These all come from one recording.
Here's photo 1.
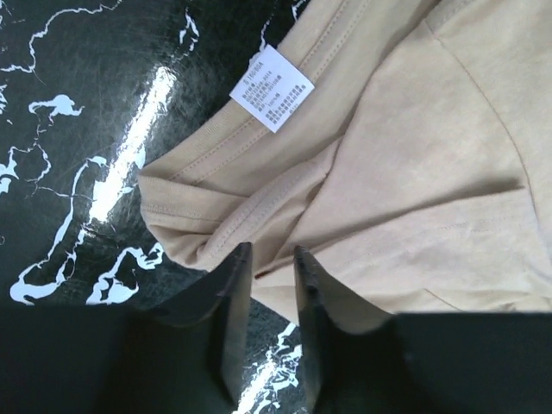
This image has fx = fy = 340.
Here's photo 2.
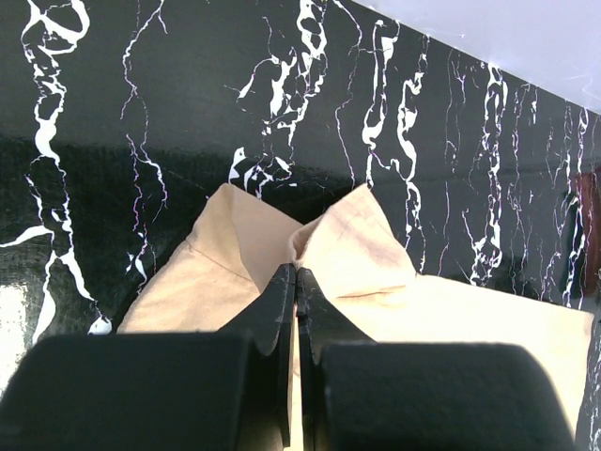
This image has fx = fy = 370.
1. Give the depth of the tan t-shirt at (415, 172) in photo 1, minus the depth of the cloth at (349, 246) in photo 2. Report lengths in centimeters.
-5.2 centimeters
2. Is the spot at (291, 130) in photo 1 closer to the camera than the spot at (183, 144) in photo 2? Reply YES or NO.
YES
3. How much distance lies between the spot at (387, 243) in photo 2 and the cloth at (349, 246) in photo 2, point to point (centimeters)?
approx. 4.2 centimeters
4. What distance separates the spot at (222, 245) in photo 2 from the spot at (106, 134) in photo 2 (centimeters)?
approx. 9.0 centimeters
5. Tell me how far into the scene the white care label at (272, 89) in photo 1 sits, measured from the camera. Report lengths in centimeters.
approx. 16.8 centimeters
